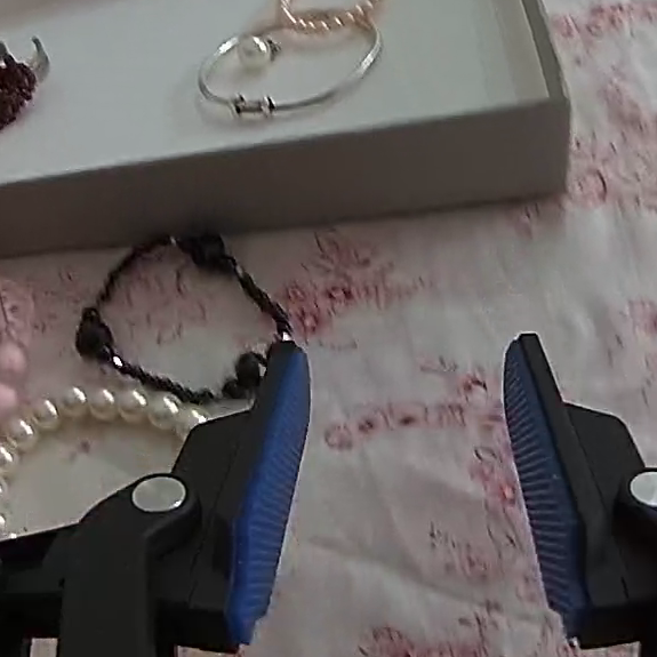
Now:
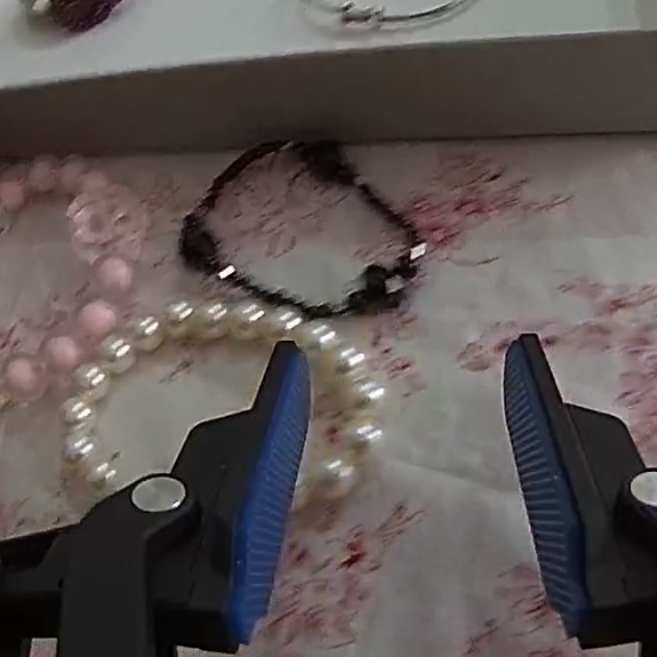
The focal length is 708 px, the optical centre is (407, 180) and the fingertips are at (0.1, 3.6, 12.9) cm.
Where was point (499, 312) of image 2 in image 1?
[361, 394]
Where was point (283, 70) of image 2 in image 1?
[175, 168]
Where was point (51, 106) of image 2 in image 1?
out of view
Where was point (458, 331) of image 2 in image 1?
[324, 413]
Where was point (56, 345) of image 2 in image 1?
out of view
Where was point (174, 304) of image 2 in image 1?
[71, 389]
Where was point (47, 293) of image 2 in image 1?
out of view
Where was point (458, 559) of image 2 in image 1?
[324, 622]
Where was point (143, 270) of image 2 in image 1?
[38, 357]
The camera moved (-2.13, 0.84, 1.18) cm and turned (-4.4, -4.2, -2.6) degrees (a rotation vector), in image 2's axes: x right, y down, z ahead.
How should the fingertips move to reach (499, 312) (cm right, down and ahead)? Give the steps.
Same point in image 1: (361, 394)
Lens distortion: small
With the camera's turn undone = (361, 394) rotated by (4.4, 4.2, 2.6) degrees = (405, 334)
Parallax in x = 405 - 499 = -94 px
Pixels from centre = 405 - 407 = -2 px
Depth = (focal length × move right - pixels from centre × move ahead) / parallax = (708 × (-2.13) - (-2) × 1.18) / (-94) = (-1508.04 - (-2.36)) / (-94) = -1505.68 / (-94) = 16.0 cm
Right of the camera = (x - centre x) × depth / focal length = (499 - 407) × 16.0 / 708 = 2.1 cm
Down from the camera = (y - centre y) × depth / focal length = (312 - 180) × 16.0 / 708 = 3.0 cm
From the fingertips = (right, down, depth) - fingertips = (2.1, 3.0, 16.0) - (0.1, 3.6, 12.9) = (2.0, -0.6, 3.1) cm
Is that point where the fingertips would close? no
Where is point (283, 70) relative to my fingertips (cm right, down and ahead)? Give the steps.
Same point in image 1: (175, 168)
Lens distortion: too large to triangulate
Estimated depth ≈ 17.7 cm
Right of the camera = (x - centre x) × depth / focal length = (283 - 407) × 17.7 / 708 = -3.1 cm
Down from the camera = (y - centre y) × depth / focal length = (70 - 180) × 17.7 / 708 = -2.8 cm
From the fingertips = (right, down, depth) - fingertips = (-3.1, -2.8, 17.7) - (0.1, 3.6, 12.9) = (-3.2, -6.4, 4.8) cm
Is that point where the fingertips would close? no
